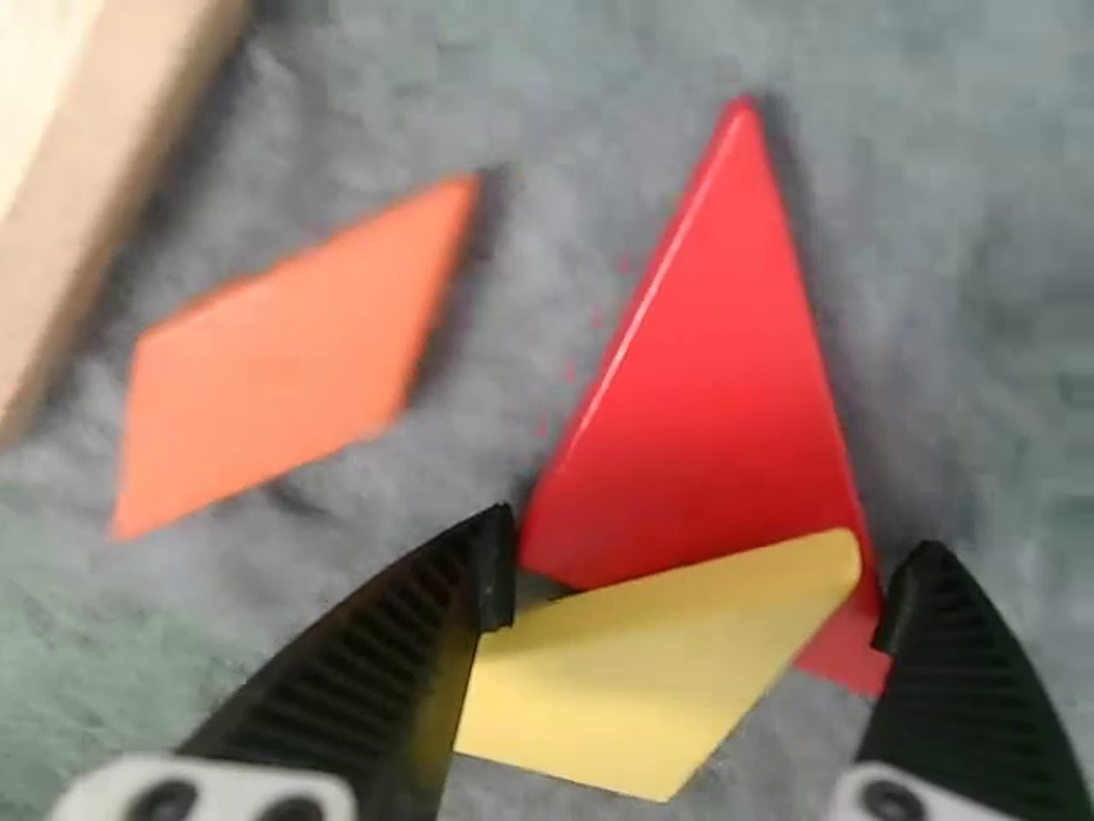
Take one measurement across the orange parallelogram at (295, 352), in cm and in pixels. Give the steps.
True span ≈ 2.7 cm
Opposite edges: (258, 274), (341, 448)
Span in pixels = √((341 - 258)² + (448 - 274)²) = 193 px
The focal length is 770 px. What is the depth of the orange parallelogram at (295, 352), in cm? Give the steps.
Distance = focal length · true span / span in pixels = 770 · 2.7 / 193 = 10.8 cm
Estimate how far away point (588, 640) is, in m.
0.12
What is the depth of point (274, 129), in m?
0.10
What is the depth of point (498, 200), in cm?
10.4
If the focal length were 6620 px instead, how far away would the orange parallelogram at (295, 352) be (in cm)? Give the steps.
Distance = focal length · true span / span in pixels = 6620 · 2.7 / 193 = 92.6 cm
